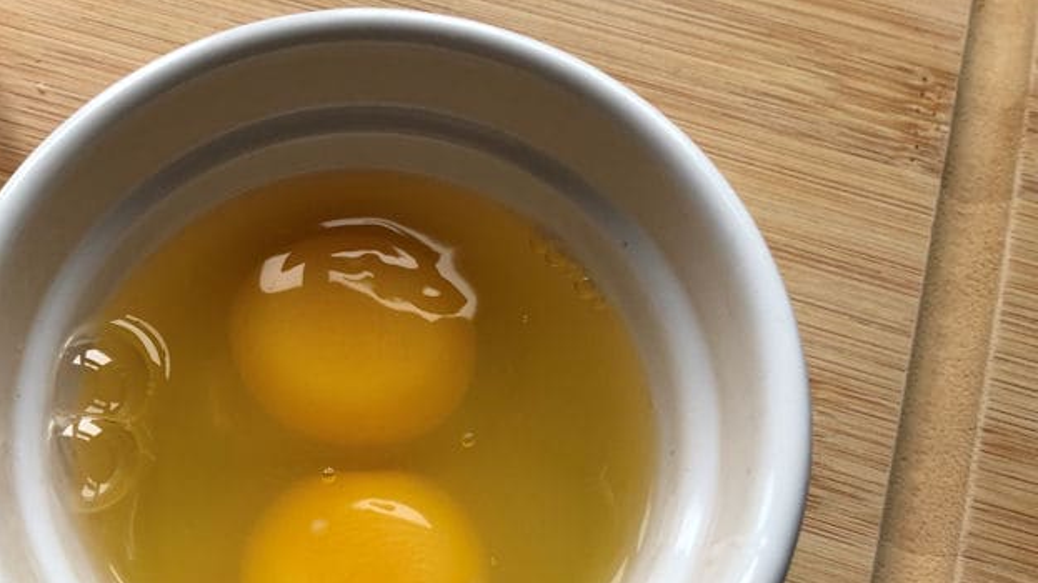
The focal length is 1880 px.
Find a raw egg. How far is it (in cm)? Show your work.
Location: (357, 450)
Edge pixels: (57, 455), (652, 445)
Apparent size = √((652 − 57)² + (455 − 445)²) = 595 px
Actual size ≈ 8.0 cm
Depth = focal length × actual size ÷ apparent size = 1880 × 8.0 ÷ 595 = 25.3 cm
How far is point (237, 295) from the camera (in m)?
0.260
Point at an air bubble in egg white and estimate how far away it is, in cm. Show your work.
Location: (112, 370)
Edge pixels: (55, 402), (164, 340)
Apparent size = √((164 − 55)² + (402 − 340)²) = 125 px
Actual size ≈ 1.7 cm
Depth = focal length × actual size ÷ apparent size = 1880 × 1.7 ÷ 125 = 25.6 cm
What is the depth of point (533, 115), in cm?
23.9
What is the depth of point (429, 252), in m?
0.261
